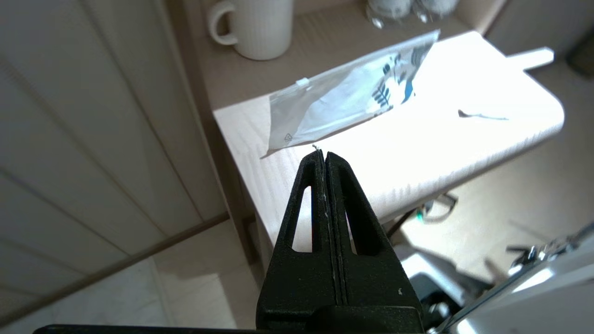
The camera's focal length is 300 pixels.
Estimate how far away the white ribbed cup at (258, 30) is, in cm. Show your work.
Actual size: about 10.8 cm
Edges: (209, 30), (291, 30)
Size in pixels = 291 - 209 = 82 px
Depth = focal length * actual size / size in pixels = 300 * 10.8 / 82 = 39.5 cm
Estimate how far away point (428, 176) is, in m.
0.34
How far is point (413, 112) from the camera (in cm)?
38.0
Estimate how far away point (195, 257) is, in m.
1.06
